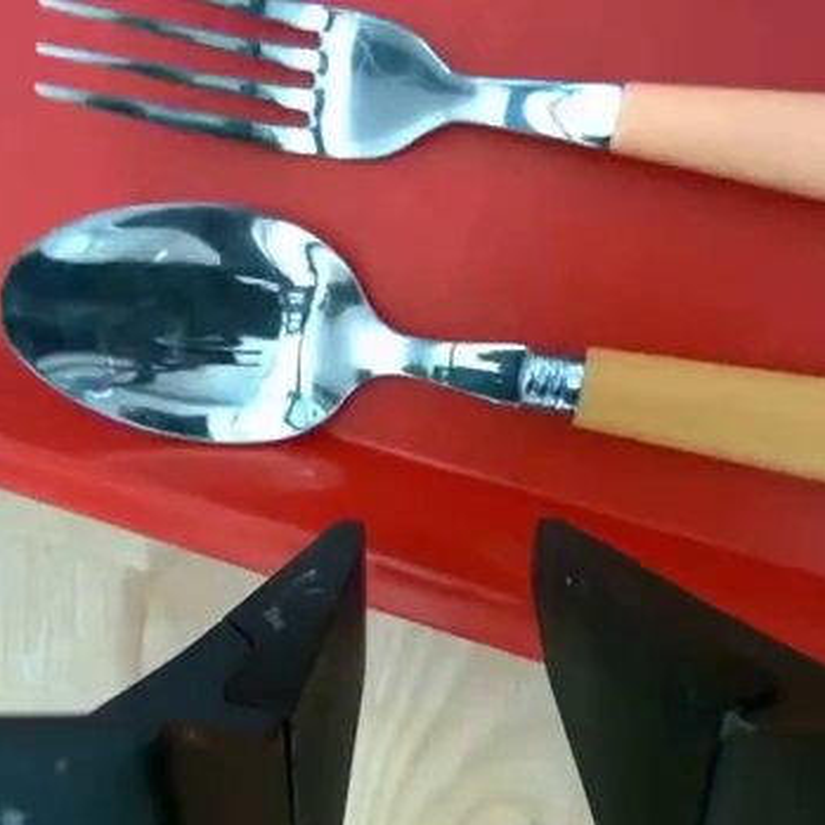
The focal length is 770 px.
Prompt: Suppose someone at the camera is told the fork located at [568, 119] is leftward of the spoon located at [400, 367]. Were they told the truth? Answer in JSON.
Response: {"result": "no"}

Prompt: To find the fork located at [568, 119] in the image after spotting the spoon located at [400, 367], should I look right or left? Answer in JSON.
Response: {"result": "right"}

